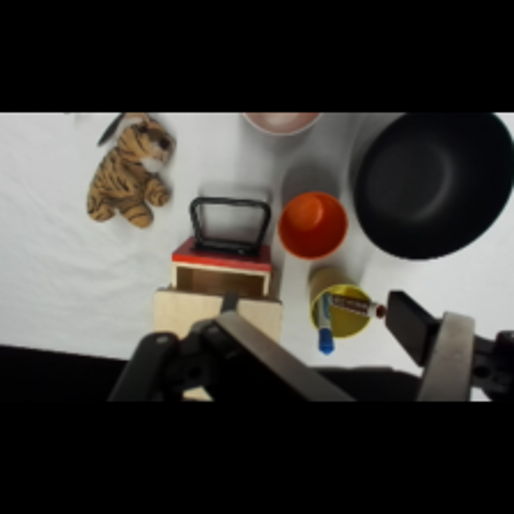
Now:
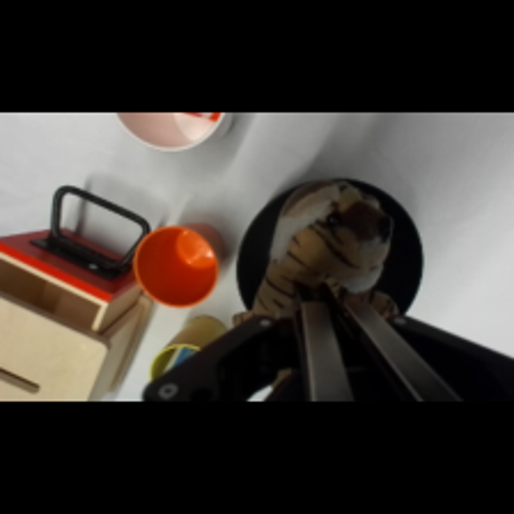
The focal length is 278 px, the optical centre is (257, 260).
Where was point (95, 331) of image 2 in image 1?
[265, 296]
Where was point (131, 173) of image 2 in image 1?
[233, 170]
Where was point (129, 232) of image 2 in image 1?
[244, 219]
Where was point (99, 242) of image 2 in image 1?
[222, 237]
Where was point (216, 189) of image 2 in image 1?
[306, 158]
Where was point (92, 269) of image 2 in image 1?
[241, 254]
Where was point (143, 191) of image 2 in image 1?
[246, 182]
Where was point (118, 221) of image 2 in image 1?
[232, 215]
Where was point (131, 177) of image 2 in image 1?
[234, 174]
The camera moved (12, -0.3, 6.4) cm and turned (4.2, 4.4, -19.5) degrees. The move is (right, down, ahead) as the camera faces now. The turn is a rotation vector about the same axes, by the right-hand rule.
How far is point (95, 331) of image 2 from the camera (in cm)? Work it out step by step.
Same point in image 1: (265, 296)
Lens distortion: small
Without the rotation = (265, 296) rotated by (-4.2, -4.4, 19.5) degrees = (228, 314)
Shift in x = 228 - 95 = 133 px
Pixels from centre = 228 - 257 = -29 px
Depth = (focal length * move right - pixels from centre * move ahead) / shift = (278 * 12 - (-29) * 6.4) / 133 = (3336 - (-185.6)) / 133 = 3521.6 / 133 = 26.5 cm
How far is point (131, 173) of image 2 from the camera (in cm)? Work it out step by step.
Same point in image 1: (233, 170)
Lens distortion: small
Without the rotation = (233, 170) rotated by (-4.2, -4.4, 19.5) degrees = (240, 185)
Shift in x = 240 - 131 = 109 px
Pixels from centre = 240 - 257 = -17 px
Depth = (focal length * move right - pixels from centre * move ahead) / shift = (278 * 12 - (-17) * 6.4) / 109 = (3336 - (-108.8)) / 109 = 3444.8 / 109 = 31.6 cm
